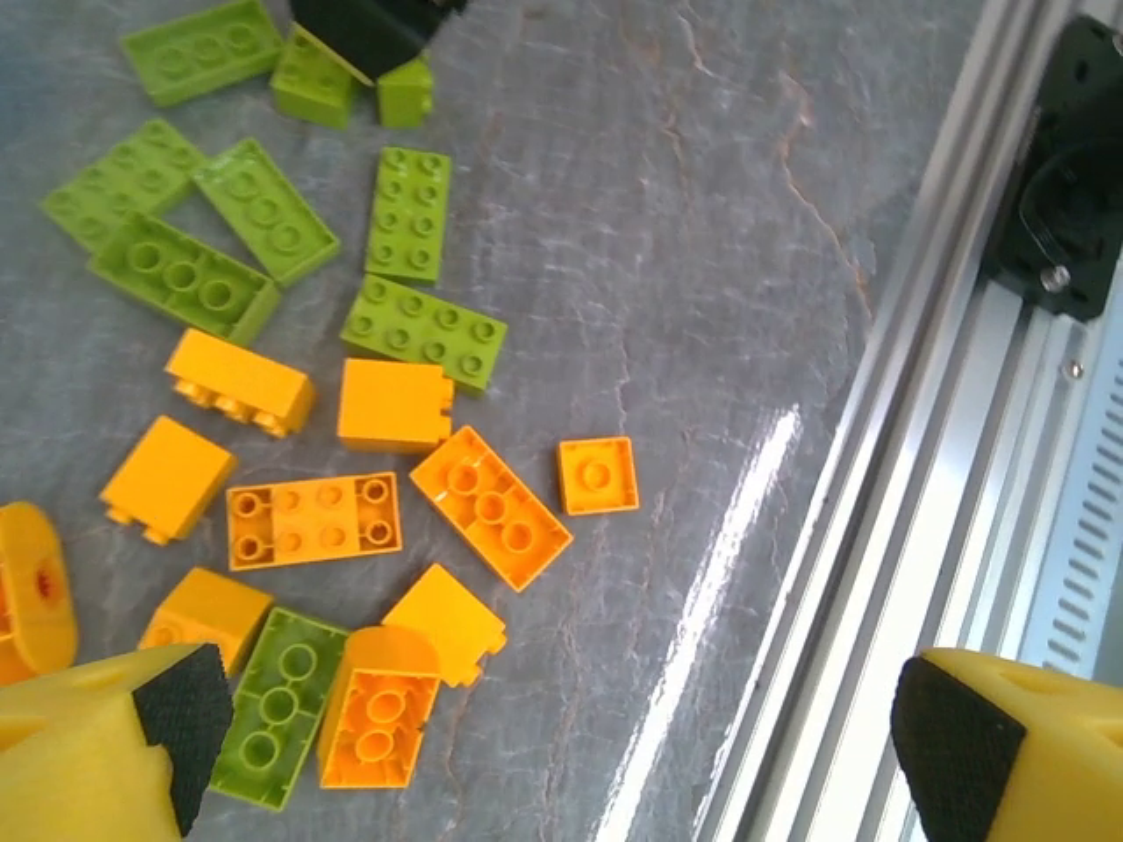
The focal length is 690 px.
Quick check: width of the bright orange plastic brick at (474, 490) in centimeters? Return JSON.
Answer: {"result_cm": 3.2}
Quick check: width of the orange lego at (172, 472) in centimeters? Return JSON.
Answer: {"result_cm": 3.4}
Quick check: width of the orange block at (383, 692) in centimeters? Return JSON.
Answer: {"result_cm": 3.5}
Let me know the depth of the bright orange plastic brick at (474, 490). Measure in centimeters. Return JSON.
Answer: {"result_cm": 27.9}
